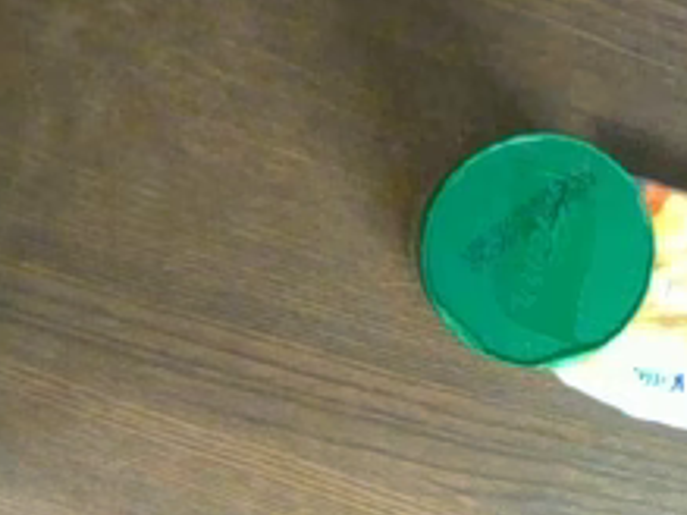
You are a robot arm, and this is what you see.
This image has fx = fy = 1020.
* **measured distance the surface at (563, 513) to the surface at (450, 441):** 49 mm
* **est. distance the surface at (290, 4) to the surface at (271, 61):** 21 mm
* **the surface at (632, 139) camera range:** 361 mm
* **the surface at (290, 4) depth (from camera):** 364 mm
* **the surface at (271, 61) z-depth:** 365 mm
* **Euclidean distance the surface at (679, 164) to the surface at (632, 139):** 19 mm
* **camera range to the surface at (679, 164):** 360 mm
